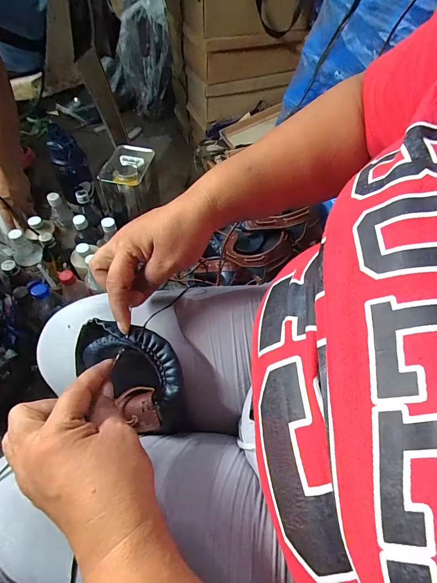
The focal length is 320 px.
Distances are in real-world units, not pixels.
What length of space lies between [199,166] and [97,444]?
0.956m

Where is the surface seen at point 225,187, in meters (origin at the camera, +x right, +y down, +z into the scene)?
(0.006, -0.090, 0.277)

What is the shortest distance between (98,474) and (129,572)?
5.0cm

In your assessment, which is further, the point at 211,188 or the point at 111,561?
the point at 211,188

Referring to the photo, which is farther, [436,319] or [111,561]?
[111,561]

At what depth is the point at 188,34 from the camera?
86.6cm

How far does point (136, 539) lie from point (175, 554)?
2.6cm

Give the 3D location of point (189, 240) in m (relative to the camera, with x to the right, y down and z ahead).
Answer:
(-0.025, -0.043, 0.272)

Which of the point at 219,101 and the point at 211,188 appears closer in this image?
the point at 211,188

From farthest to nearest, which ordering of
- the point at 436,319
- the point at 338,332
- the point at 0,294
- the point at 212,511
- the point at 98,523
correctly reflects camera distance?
the point at 0,294 > the point at 212,511 > the point at 98,523 > the point at 338,332 > the point at 436,319

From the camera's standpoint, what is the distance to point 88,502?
0.588 feet

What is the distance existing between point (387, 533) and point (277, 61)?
1.130 meters

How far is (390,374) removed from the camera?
0.436 feet

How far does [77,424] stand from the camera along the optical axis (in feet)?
0.674

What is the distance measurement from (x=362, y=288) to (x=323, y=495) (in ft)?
0.361

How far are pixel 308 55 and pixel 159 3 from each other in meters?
0.773

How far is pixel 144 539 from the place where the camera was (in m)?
0.175

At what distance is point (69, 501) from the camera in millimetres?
182

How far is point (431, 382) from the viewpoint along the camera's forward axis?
121 millimetres

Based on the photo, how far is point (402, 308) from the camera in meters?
0.140

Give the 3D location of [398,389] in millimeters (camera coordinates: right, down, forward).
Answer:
(72, 39, 128)

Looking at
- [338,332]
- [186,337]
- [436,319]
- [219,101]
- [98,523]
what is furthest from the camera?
[219,101]

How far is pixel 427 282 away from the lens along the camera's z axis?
138mm
